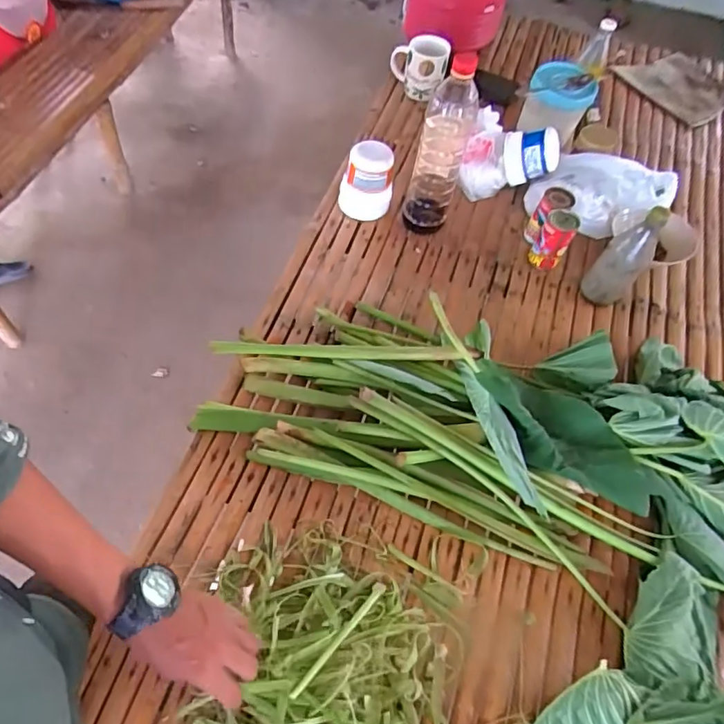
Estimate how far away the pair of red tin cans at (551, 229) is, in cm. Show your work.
Edges: (570, 192), (530, 265)
Real span: about 14.4 cm
Span in the image = sqrt((570 - 530)^2 + (265 - 192)^2) = 83 px
Focal length: about 530 px
Depth = focal length * real span / span in the image = 530 * 14.4 / 83 = 92.0 cm
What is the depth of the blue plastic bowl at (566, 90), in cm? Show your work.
Edges: (528, 86), (599, 85)
Real span: about 13.5 cm
Span in the image = sqrt((599 - 528)^2 + (86 - 85)^2) = 71 px
Depth = focal length * real span / span in the image = 530 * 13.5 / 71 = 100.8 cm
